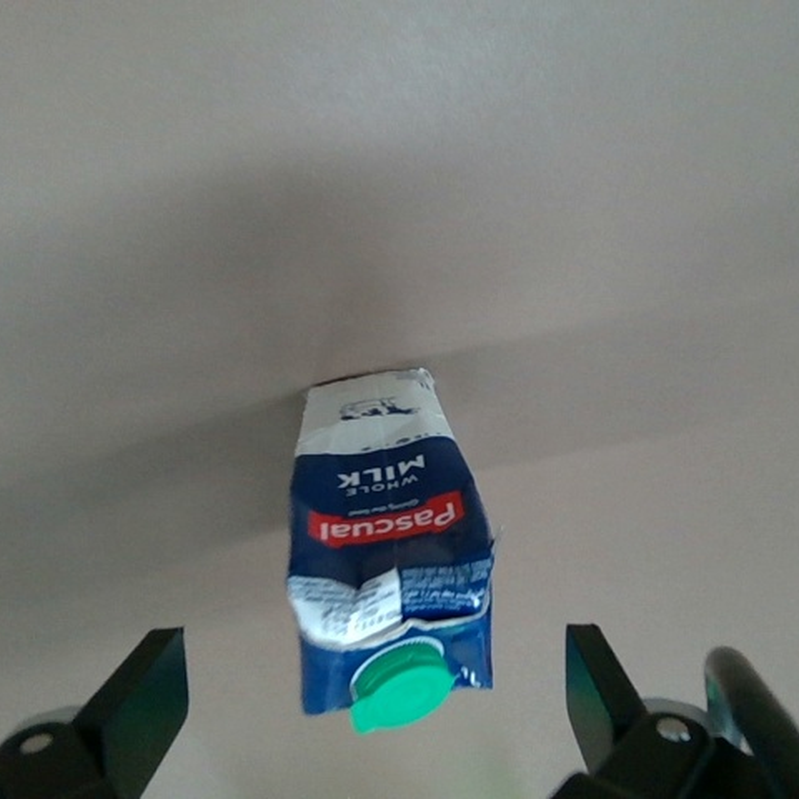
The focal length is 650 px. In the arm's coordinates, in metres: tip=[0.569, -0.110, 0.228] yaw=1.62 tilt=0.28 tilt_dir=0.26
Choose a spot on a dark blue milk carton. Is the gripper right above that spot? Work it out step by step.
Dark blue milk carton: at (390, 565)
Spot straight below the gripper: (370, 355)
Gap right in the image ≈ 0.005 m
Gap up in the image ≈ -0.005 m
Image right, in the arm's axes = (cos(yaw), sin(yaw)) = (cos(1.62), sin(1.62)) = (-0.049, 0.999)
Image up, in the arm's axes = (-sin(yaw), cos(yaw)) = (-0.999, -0.049)
Move = gap right × image right + gap up × image up = 0.005 × (-0.049, 0.999) + (-0.005) × (-0.999, -0.049) = (0.005, 0.005) m
New position = tip + move = (0.569, -0.110) + (0.005, 0.005) = (0.574, -0.105) m
Length of the move = √(0.005² + 0.005²) = 0.007 m
Lined up (within 0.02 m)? 0.007 < 0.02, so yes
